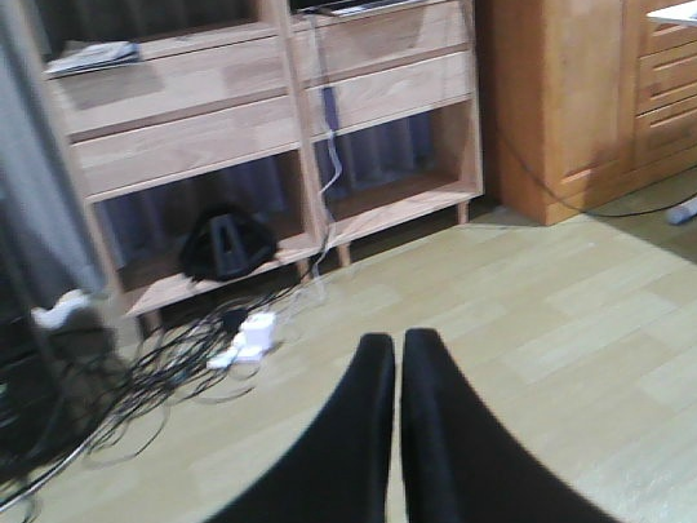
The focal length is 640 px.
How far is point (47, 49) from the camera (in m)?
1.589
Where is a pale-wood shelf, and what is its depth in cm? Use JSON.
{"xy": [194, 114], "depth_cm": 162.1}
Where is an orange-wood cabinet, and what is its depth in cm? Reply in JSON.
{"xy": [581, 61], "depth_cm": 194.4}
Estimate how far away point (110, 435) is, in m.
1.478
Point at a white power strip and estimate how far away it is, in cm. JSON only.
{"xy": [244, 335], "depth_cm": 167.7}
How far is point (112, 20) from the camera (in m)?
1.782
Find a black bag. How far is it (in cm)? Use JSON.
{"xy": [225, 244], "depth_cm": 182.0}
